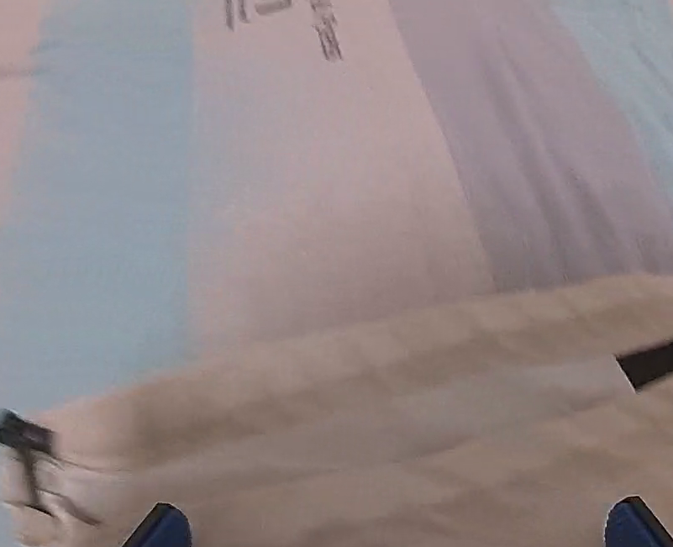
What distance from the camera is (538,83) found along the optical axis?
348mm

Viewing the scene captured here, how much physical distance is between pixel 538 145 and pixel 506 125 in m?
0.03

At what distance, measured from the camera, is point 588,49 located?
0.37 metres

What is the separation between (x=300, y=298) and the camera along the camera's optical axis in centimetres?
25.8

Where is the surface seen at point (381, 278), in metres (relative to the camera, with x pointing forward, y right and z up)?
(0.263, 0.022, -0.002)

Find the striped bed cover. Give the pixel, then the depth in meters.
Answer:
[318,170], 0.303 meters

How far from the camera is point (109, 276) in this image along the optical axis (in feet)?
0.89

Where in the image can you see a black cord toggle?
(19, 435)

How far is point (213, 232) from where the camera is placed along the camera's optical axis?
0.927 feet

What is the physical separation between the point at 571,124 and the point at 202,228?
0.817 ft

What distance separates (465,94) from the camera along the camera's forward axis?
0.34m

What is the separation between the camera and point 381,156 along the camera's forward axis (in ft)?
1.01

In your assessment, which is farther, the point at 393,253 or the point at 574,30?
the point at 574,30

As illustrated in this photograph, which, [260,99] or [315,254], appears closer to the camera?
[315,254]

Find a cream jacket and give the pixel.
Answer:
(486, 423)

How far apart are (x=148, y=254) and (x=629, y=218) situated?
0.919 ft

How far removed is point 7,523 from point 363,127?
300mm

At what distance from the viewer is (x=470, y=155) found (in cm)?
30.8

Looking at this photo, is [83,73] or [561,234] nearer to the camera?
[561,234]

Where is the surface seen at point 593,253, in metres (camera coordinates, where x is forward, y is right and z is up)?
(0.268, 0.142, 0.016)
